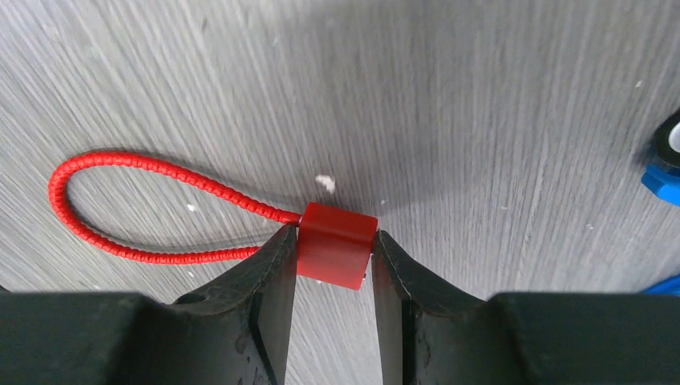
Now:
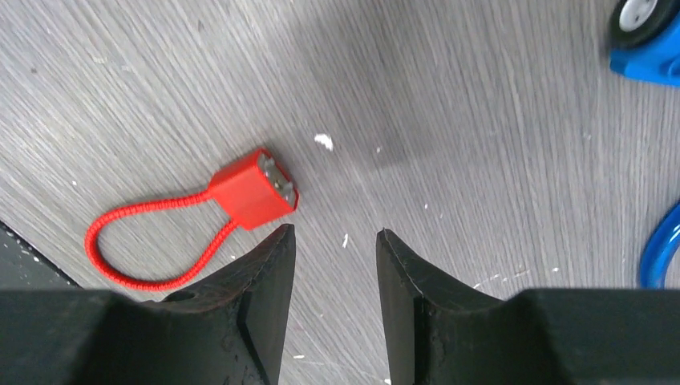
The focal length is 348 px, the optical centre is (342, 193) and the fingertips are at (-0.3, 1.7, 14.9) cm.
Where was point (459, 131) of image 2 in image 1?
[472, 199]
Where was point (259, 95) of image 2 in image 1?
[262, 120]
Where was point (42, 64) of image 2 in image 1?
out of view
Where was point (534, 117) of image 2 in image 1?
[549, 201]
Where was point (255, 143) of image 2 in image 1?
[244, 169]
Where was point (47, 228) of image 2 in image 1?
out of view
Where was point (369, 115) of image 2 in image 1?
[384, 168]
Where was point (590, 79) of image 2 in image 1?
[615, 178]
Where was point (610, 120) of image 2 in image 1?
[616, 217]
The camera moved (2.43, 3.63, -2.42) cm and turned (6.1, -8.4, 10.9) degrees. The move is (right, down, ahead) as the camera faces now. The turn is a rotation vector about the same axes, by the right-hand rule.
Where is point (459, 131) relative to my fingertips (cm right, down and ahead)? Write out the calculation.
Match in image 1: (472, 199)
Lens distortion: small
With the camera's turn undone = (472, 199) rotated by (-6.1, 8.4, -10.9) degrees = (537, 206)
Disparity in x = 537 − 459 = 78 px
Pixels from centre = 537 − 342 = 195 px
Depth = (focal length × move right − pixels from centre × move ahead) ÷ disparity = (348 × 2.43 − 195 × (-2.42)) ÷ 78 = (845.64 − (-471.9)) ÷ 78 = 1317.54 ÷ 78 = 16.9 cm
Right of the camera = (x − centre x) × depth ÷ focal length = (459 − 342) × 16.9 ÷ 348 = 5.7 cm
Down from the camera = (y − centre y) × depth ÷ focal length = (131 − 193) × 16.9 ÷ 348 = -3.0 cm
Offset = (right, down, depth) − fingertips = (5.7, -3.0, 16.9) − (-0.3, 1.7, 14.9) = (6.0, -4.7, 2.0) cm
Would the fingertips close on that exact spot? no
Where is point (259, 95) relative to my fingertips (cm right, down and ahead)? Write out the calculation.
Match in image 1: (262, 120)
Lens distortion: small
With the camera's turn undone = (262, 120) rotated by (-6.1, 8.4, -10.9) degrees = (306, 170)
Disparity in y = 170 − 95 = 75 px
Pixels from centre = 170 − 193 = -23 px
Depth = (focal length × move down − pixels from centre × move ahead) ÷ disparity = (348 × 3.63 − (-23) × (-2.42)) ÷ 75 = (1263.24 − 55.66) ÷ 75 = 1207.58 ÷ 75 = 16.1 cm
Right of the camera = (x − centre x) × depth ÷ focal length = (259 − 342) × 16.1 ÷ 348 = -3.8 cm
Down from the camera = (y − centre y) × depth ÷ focal length = (95 − 193) × 16.1 ÷ 348 = -4.5 cm
Offset = (right, down, depth) − fingertips = (-3.8, -4.5, 16.1) − (-0.3, 1.7, 14.9) = (-3.5, -6.2, 1.2) cm
Would the fingertips close on that exact spot? no
